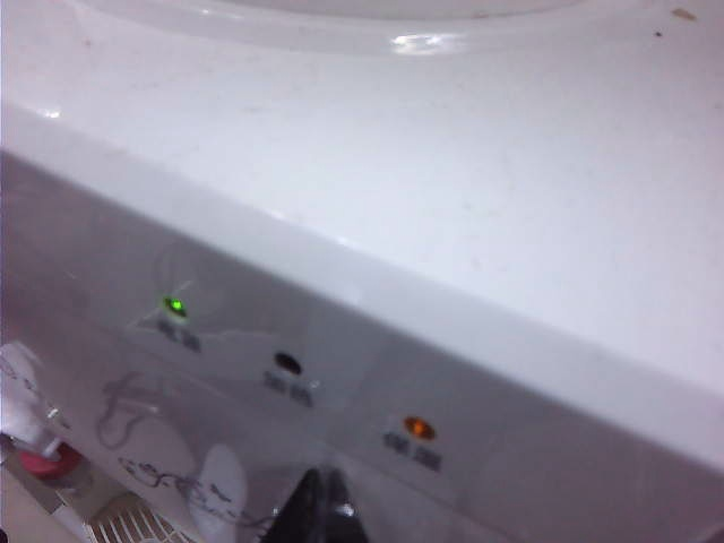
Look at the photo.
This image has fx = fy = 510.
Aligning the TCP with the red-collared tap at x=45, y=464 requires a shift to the left.
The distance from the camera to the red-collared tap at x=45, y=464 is 235 mm.
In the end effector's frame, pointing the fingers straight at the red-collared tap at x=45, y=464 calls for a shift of 140 mm to the left and 117 mm down.
